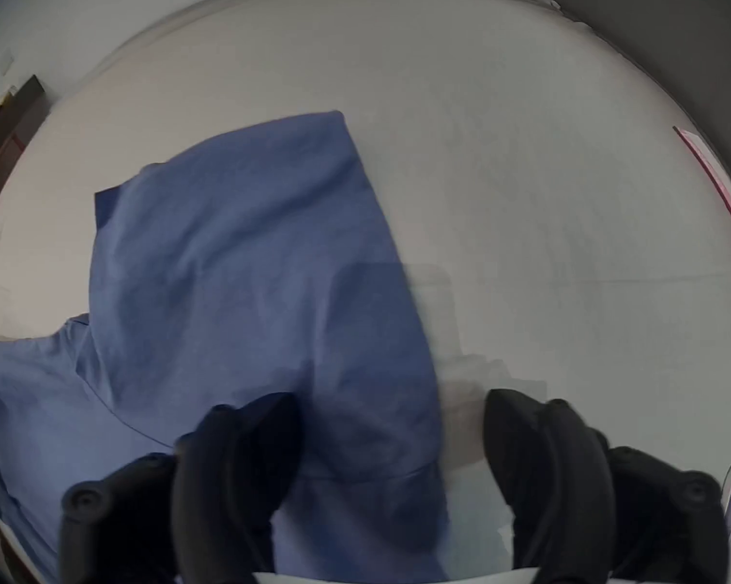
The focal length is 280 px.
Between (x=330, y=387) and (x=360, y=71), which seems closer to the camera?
(x=330, y=387)

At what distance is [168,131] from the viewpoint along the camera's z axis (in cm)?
17.3

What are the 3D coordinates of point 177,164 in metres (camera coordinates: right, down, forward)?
(-0.117, -0.075, 0.132)

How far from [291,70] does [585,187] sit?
25.5cm

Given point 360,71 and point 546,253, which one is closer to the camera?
point 546,253

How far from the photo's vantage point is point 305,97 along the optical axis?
0.556ft

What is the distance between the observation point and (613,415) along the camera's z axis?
0.293 feet

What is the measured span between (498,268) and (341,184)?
0.088 metres

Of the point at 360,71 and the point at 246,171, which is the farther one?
the point at 360,71

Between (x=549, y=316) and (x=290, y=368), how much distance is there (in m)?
0.117

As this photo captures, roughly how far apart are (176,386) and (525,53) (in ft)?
1.451

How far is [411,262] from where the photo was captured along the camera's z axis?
0.122 m

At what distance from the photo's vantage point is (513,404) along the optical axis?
0.082m

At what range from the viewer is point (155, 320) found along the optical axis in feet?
0.381

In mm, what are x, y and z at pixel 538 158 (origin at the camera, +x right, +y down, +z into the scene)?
(112, -87, 142)

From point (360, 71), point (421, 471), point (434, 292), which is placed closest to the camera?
point (421, 471)

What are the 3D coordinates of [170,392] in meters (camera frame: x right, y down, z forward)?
(-0.094, 0.049, 0.106)

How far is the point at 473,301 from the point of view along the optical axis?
11.4 centimetres

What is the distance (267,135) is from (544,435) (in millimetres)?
182

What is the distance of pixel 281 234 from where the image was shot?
0.414ft

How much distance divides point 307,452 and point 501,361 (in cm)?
8.9

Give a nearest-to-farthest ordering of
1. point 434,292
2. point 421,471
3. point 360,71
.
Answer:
point 421,471
point 434,292
point 360,71

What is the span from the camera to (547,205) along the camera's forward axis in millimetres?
130
